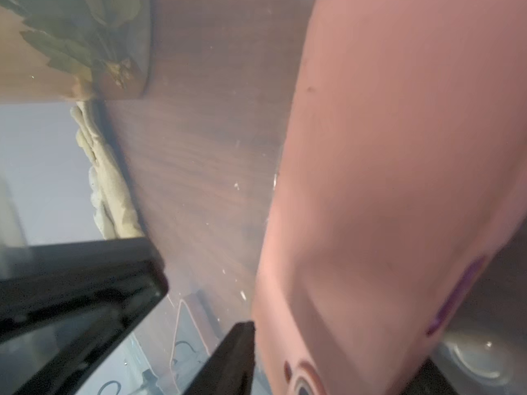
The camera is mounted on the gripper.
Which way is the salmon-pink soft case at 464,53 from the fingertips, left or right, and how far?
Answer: Probably 3.4 cm to the right.
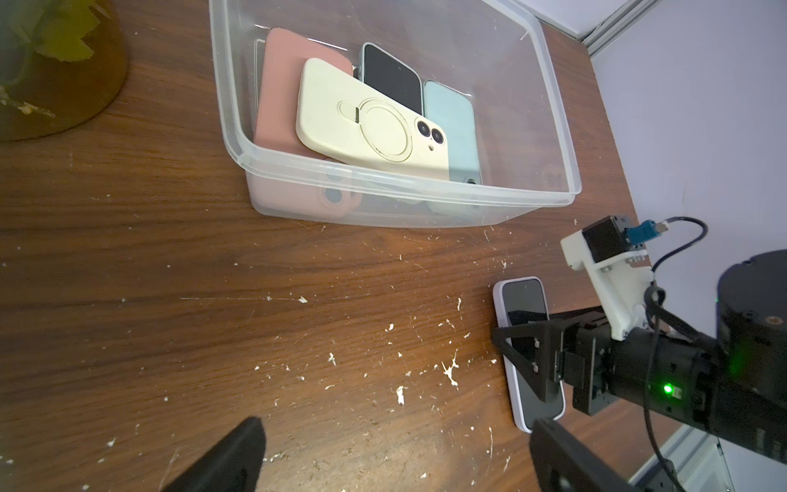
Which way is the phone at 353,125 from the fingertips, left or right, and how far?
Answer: Probably 3.3 cm to the left.
